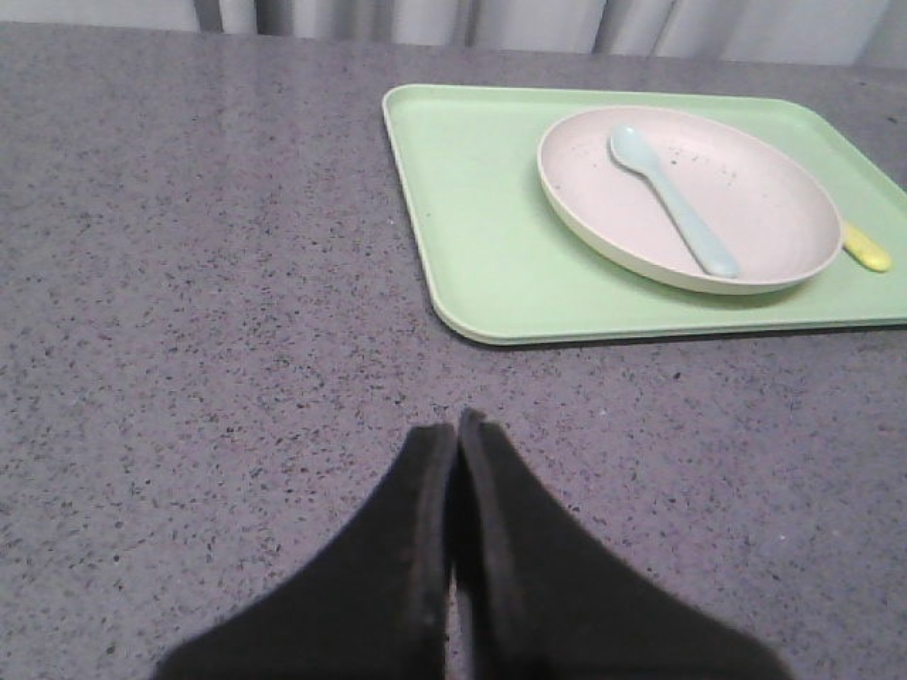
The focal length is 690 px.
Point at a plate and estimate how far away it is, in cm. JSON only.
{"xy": [770, 211], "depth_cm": 48.4}
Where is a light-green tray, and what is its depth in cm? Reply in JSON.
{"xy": [512, 276], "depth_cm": 40.4}
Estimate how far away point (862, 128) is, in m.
0.622
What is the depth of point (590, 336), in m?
0.365
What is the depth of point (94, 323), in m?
0.336
